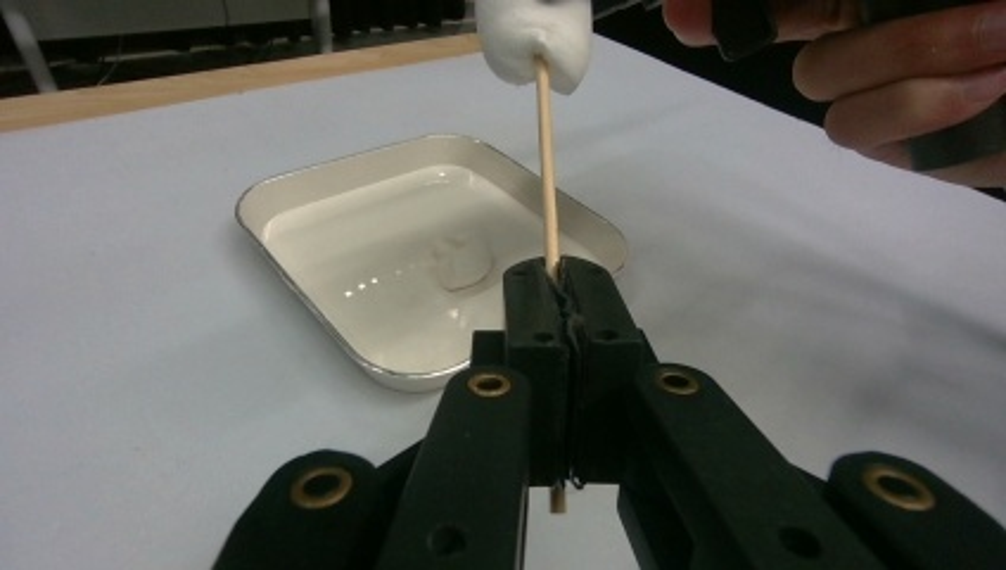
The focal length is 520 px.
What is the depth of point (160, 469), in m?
0.165
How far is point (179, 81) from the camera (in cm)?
41.1
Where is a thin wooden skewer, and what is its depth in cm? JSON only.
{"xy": [554, 264], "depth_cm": 11.3}
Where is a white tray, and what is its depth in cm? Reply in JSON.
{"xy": [392, 229], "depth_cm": 27.1}
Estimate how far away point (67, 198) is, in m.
0.257
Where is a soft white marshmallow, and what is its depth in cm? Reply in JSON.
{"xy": [530, 29], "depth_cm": 14.1}
